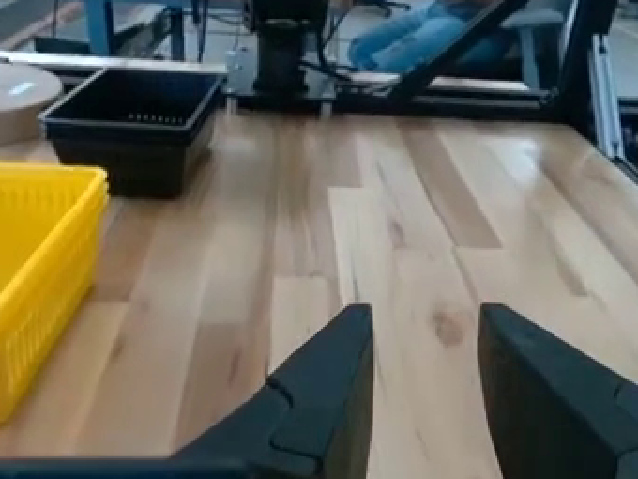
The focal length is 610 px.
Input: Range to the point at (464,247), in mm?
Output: 465
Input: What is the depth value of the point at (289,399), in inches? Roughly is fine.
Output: 3
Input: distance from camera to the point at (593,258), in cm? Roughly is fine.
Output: 46
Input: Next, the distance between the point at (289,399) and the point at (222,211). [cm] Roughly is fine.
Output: 43
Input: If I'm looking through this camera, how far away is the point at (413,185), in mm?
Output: 557
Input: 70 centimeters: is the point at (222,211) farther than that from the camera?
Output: no
